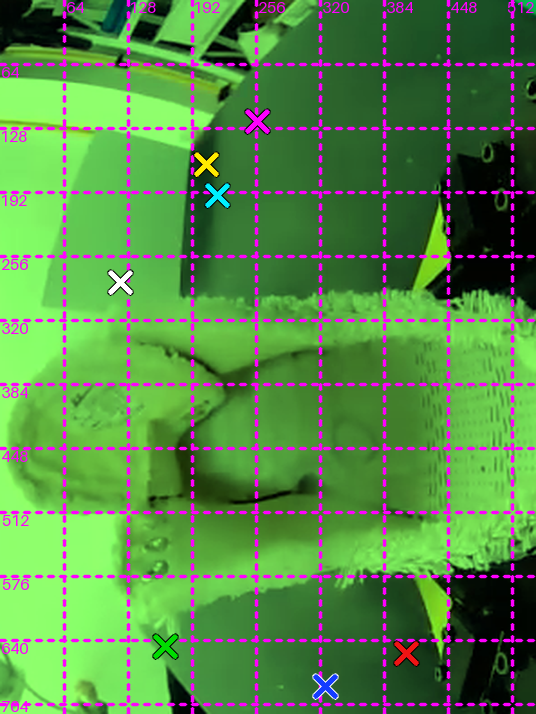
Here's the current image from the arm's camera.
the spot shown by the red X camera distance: 108 millimeters
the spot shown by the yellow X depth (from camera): 401 millimeters
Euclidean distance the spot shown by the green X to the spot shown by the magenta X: 575 millimeters
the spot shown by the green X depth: 350 millimeters
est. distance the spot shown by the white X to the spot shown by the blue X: 375 millimeters
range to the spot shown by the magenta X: 307 millimeters
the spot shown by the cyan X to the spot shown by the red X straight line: 381 millimeters
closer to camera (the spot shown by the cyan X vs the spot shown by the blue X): the spot shown by the blue X
